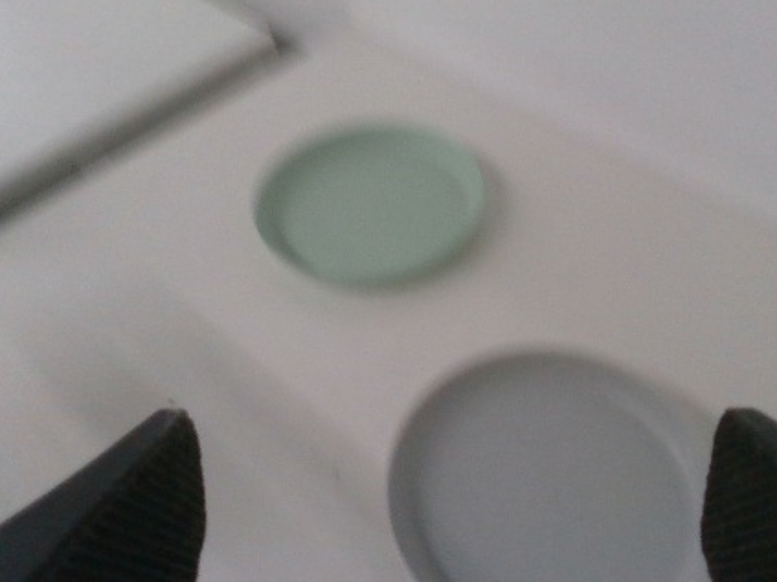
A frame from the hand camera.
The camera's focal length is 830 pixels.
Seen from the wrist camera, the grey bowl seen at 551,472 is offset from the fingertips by 0.073 m to the right.
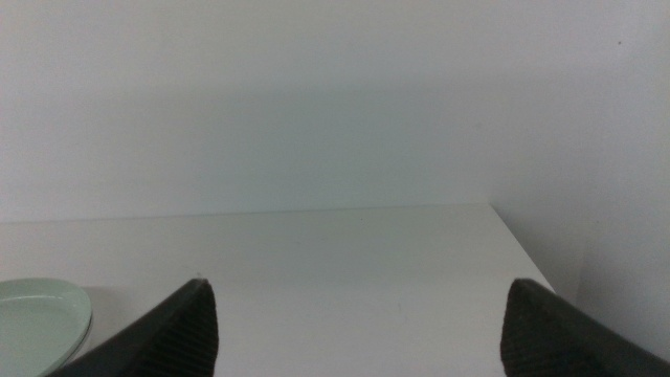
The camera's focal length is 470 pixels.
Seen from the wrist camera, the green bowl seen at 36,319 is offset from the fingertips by 0.277 m to the left.
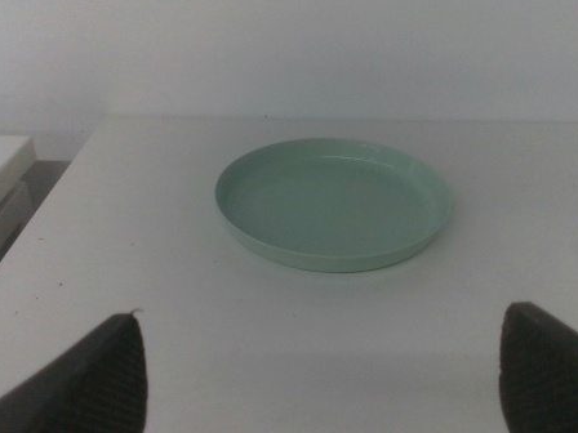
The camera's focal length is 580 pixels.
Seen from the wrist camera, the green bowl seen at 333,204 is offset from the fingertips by 0.021 m to the right.
